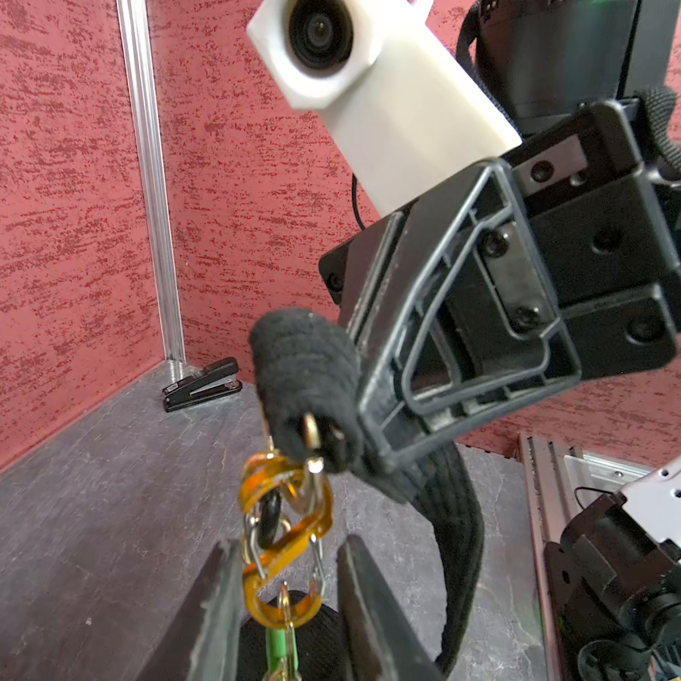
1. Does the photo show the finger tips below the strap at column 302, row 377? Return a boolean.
true
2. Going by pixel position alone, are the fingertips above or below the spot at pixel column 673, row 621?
above
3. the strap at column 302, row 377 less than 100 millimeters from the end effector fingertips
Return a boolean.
true
